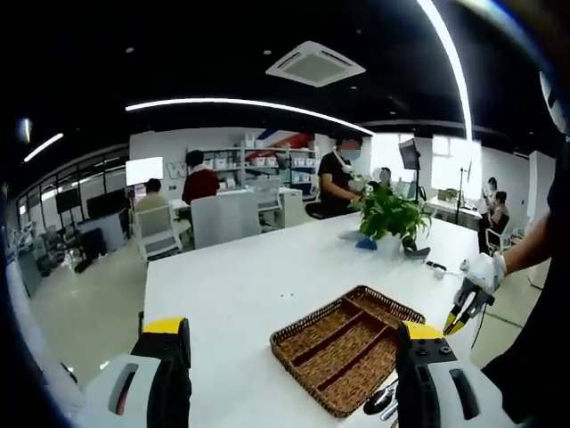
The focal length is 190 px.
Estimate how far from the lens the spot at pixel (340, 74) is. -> about 1.689 metres
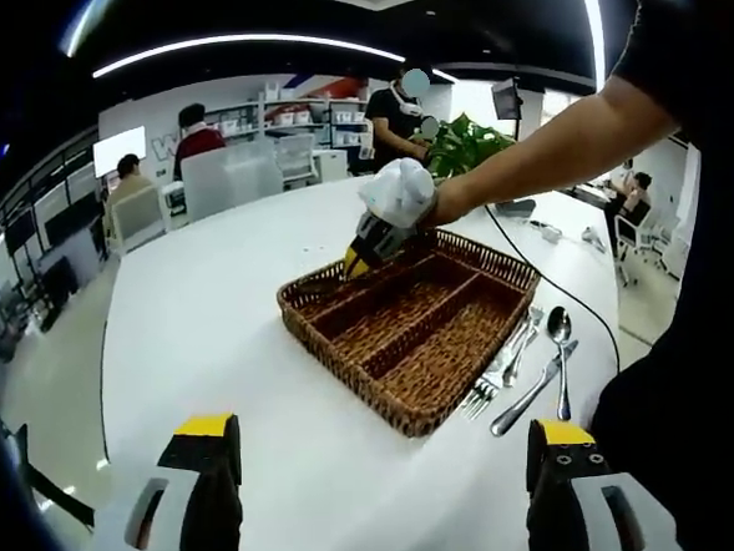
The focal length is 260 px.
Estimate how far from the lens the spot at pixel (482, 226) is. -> about 0.689 metres
